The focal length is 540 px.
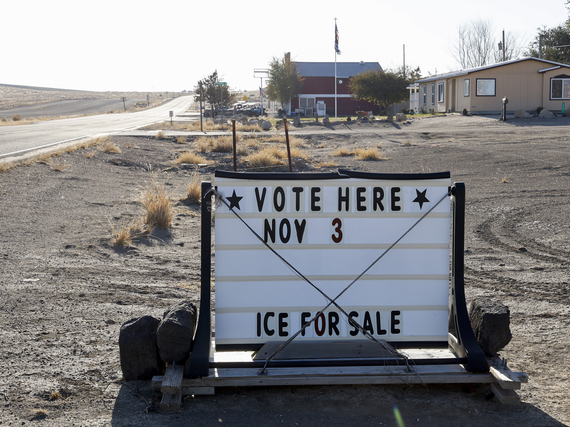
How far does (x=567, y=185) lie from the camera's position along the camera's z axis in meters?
11.6

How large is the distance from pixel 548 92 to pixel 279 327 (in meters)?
40.5

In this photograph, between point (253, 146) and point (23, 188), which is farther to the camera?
point (253, 146)

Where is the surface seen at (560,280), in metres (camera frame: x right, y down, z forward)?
(2.82, 0.69, 5.59)

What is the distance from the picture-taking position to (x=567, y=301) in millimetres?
4943

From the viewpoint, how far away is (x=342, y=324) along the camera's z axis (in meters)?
3.51

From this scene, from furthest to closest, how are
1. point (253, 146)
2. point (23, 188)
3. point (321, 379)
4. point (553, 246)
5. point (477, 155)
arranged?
point (253, 146), point (477, 155), point (23, 188), point (553, 246), point (321, 379)

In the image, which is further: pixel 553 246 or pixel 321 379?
pixel 553 246

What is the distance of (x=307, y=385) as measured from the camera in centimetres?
346

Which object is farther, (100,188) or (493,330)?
(100,188)

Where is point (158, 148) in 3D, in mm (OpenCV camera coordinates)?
(-5206, -2674, 22334)

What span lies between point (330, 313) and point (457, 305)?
81cm

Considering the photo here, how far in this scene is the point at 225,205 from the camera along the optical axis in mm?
3411

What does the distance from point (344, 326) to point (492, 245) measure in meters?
4.61

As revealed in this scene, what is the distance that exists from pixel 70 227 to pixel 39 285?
9.51 ft

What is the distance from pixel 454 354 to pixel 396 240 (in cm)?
89

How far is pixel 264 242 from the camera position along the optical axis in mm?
3442

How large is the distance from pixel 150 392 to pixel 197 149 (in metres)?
18.8

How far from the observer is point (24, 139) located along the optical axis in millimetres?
19581

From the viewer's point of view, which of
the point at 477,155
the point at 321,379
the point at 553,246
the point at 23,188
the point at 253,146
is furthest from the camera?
the point at 253,146

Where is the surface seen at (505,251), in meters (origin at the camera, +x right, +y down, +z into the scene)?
(2.84, 0.49, 7.02)

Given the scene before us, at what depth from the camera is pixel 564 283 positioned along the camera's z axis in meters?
5.47

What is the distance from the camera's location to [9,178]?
10878 mm
